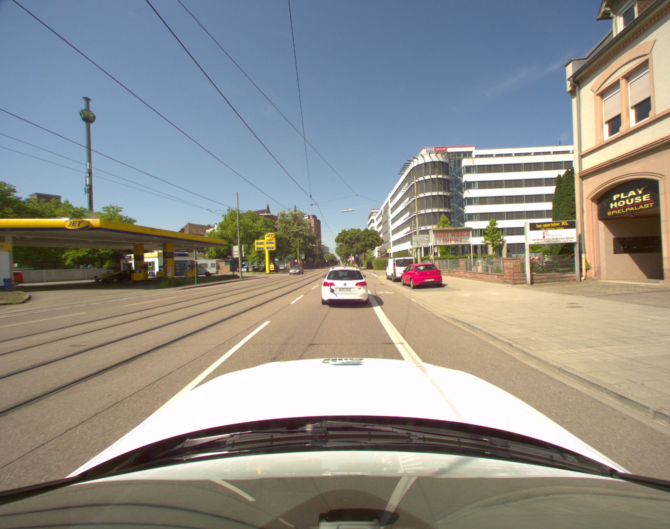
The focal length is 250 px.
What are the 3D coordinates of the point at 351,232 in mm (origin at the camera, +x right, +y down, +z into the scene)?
(2617, -6506, 53436)

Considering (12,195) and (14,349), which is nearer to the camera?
(14,349)

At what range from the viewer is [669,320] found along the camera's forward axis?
4.90 meters

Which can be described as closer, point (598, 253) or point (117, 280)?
point (598, 253)

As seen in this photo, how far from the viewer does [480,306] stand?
7749 millimetres

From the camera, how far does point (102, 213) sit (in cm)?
5723

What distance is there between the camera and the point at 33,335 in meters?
6.29

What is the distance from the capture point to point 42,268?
162 feet

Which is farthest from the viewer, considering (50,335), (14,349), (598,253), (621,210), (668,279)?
(598,253)

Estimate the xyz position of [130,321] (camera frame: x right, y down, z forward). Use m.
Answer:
(-6.23, 1.73, 7.46)

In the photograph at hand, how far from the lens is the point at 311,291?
14.1 metres

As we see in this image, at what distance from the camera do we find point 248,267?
60.1 m

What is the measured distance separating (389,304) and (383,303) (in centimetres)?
22

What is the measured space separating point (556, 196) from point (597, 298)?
7740 millimetres

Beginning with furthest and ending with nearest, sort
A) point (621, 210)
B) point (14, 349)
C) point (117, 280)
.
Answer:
point (117, 280), point (621, 210), point (14, 349)

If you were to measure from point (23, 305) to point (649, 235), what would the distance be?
28.1m

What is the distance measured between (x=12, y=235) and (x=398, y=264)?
1307 inches

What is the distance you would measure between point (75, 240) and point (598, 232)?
141 ft

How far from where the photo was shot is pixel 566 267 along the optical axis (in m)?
12.0

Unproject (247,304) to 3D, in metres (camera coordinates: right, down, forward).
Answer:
(-3.63, 1.62, 9.86)

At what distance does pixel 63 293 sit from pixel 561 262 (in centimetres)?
3192

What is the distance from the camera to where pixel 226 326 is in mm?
6306

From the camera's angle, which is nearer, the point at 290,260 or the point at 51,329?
the point at 51,329
